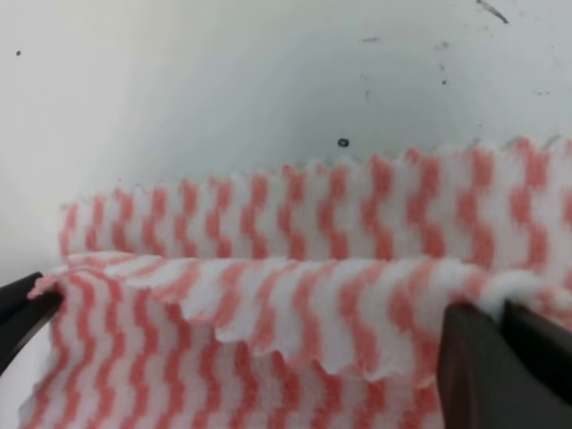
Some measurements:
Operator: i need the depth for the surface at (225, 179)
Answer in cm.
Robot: It's roughly 20.1 cm from the lens.
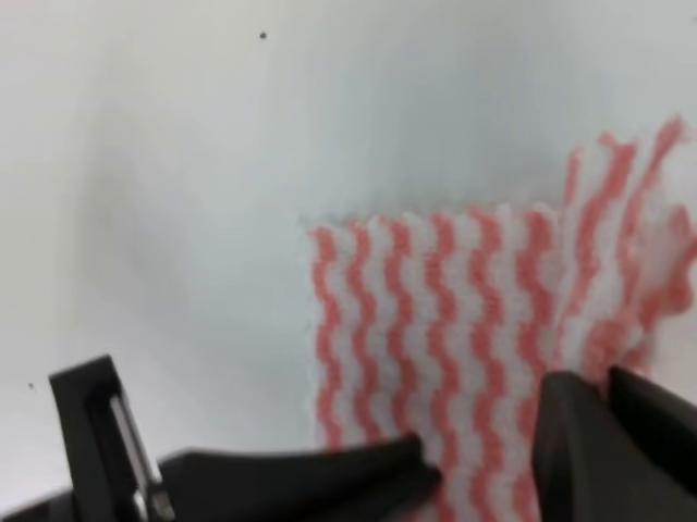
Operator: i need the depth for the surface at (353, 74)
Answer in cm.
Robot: It's roughly 23.8 cm from the lens.
